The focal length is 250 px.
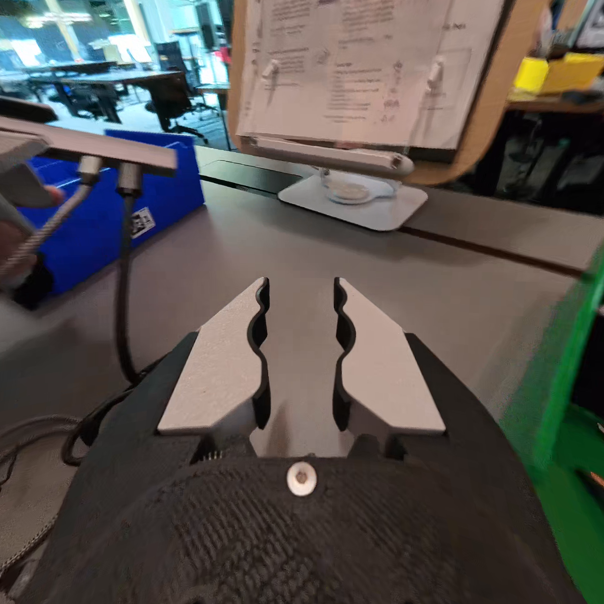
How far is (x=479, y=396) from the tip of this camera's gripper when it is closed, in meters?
0.17

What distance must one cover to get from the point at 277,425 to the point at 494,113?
0.34 metres

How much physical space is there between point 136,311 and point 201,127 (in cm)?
500.4

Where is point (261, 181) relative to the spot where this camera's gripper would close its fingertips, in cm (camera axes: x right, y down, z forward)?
(-8.4, -23.7, 37.4)

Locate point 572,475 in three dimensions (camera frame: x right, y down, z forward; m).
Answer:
(0.166, 0.107, 0.156)

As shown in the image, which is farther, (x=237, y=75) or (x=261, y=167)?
(x=261, y=167)

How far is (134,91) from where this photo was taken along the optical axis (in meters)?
3.89

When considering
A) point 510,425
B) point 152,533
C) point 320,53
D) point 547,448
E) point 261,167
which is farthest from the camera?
point 261,167

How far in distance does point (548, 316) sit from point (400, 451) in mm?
285

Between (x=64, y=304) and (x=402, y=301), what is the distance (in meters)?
0.37

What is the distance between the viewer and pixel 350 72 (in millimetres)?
281

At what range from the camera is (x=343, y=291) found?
0.388ft

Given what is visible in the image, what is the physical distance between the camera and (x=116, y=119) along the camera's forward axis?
3.17 meters

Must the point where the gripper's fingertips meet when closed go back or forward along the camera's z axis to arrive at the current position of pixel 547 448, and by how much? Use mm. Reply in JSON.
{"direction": "back", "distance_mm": 74}

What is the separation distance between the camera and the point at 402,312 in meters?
0.26

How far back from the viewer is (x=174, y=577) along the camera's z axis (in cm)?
3.8

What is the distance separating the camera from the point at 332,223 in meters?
0.39

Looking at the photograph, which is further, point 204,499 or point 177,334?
point 177,334

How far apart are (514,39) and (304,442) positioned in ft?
1.23

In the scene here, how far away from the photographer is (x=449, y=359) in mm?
218

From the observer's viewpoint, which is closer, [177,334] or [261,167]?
[177,334]

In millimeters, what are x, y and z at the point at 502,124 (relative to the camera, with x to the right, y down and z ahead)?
(943, -834, 1192)

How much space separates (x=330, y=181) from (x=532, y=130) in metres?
1.28

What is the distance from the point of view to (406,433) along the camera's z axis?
62mm

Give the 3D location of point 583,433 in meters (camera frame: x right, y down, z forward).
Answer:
(0.190, 0.089, 0.171)

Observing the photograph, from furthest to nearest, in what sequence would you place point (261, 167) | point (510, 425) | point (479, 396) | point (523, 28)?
1. point (261, 167)
2. point (523, 28)
3. point (479, 396)
4. point (510, 425)

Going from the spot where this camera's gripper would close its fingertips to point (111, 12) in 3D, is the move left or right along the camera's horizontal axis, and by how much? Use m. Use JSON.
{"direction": "left", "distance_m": 3.258}
